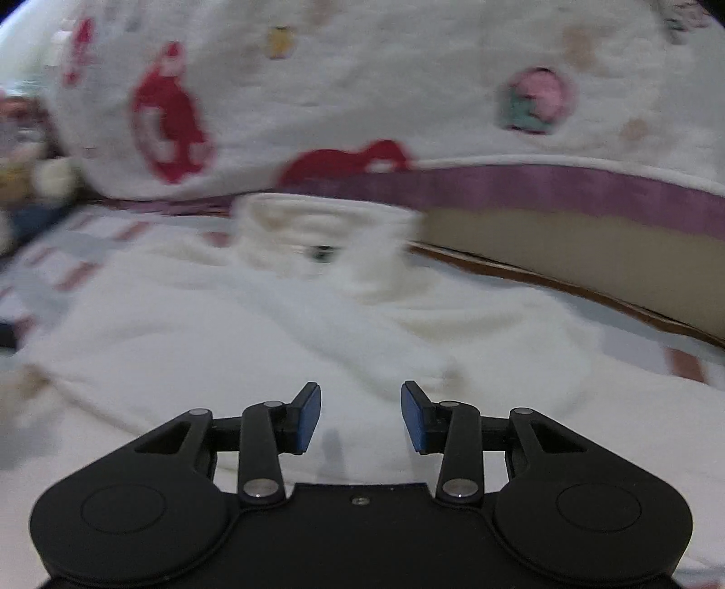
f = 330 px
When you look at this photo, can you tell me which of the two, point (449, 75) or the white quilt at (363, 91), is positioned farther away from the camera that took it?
white quilt at (363, 91)
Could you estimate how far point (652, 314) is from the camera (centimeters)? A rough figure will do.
30
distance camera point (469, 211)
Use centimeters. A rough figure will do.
34
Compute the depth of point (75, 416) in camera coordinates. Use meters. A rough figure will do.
0.22
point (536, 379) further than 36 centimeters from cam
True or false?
False
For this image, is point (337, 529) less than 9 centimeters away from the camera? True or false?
True
